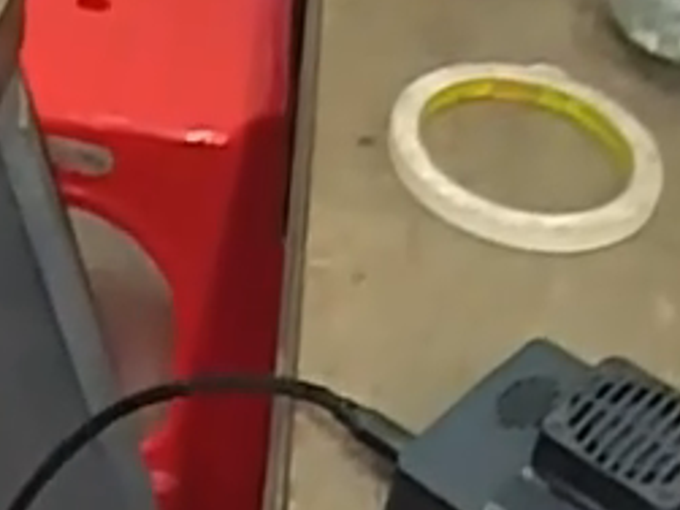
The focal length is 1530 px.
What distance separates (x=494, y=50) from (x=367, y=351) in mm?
162

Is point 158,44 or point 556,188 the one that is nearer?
point 556,188

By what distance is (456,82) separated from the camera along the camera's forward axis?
1.888 feet

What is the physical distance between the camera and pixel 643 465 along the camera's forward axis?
402 millimetres

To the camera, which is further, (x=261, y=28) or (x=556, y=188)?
(x=261, y=28)

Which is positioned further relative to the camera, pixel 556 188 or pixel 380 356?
pixel 556 188

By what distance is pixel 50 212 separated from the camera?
2.518 feet

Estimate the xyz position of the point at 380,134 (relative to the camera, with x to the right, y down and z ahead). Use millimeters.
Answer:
(15, -44, 556)

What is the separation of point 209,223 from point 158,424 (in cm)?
17.9

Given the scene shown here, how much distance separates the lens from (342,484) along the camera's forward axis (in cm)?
43.7

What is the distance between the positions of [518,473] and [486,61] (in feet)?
0.719

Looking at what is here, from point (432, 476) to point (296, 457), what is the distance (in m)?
0.049

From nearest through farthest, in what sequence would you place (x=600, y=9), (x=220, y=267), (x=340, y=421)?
(x=340, y=421) < (x=600, y=9) < (x=220, y=267)

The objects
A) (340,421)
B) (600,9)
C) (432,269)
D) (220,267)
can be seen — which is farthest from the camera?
(220,267)

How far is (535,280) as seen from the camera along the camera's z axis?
1.639 ft

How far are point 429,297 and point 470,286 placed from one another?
1.4 centimetres

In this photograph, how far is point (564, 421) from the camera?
0.405 m

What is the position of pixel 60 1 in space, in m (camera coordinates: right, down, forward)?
(-0.193, -0.175, 1.043)

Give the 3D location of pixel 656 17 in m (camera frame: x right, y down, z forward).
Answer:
(0.126, -0.095, 0.619)

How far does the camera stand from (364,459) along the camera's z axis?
442 mm

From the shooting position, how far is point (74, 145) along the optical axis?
37.61 inches

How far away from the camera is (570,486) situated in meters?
0.403

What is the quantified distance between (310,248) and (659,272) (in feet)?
0.389
